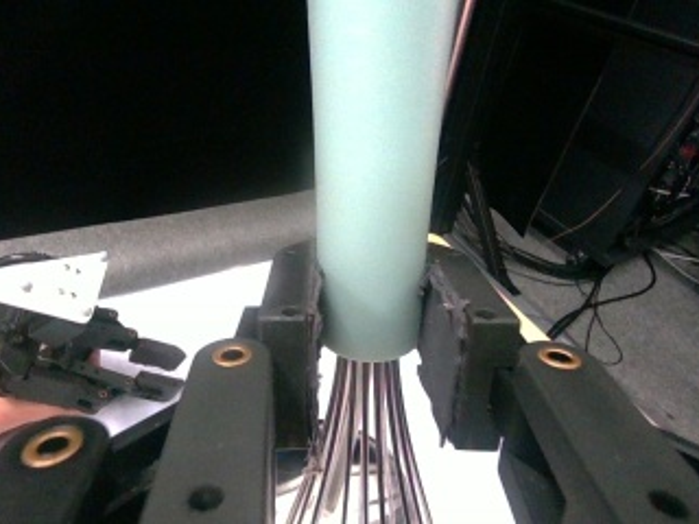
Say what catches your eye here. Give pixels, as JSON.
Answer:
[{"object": "wires", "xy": [361, 435]}]

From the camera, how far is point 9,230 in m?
1.159

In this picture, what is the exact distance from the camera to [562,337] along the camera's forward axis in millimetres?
1414

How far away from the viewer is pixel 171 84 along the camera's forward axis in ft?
3.742

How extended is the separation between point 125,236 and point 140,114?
36.5 centimetres

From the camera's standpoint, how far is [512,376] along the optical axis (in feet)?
0.246

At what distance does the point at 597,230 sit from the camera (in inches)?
59.85

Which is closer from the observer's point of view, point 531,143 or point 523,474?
point 523,474

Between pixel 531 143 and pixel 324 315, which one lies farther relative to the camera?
pixel 531 143

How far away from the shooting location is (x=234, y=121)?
129.7cm

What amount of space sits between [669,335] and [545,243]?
0.463 m

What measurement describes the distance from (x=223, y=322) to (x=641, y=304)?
1.538 meters

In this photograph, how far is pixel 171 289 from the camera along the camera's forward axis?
481 mm

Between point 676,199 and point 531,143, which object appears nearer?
point 531,143

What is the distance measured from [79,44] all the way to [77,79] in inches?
3.04

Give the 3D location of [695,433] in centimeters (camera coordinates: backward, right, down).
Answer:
(-122.5, 85.5, 42.6)

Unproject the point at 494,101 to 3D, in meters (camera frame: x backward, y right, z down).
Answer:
(-1.394, 0.416, -0.463)

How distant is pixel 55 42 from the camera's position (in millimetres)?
954
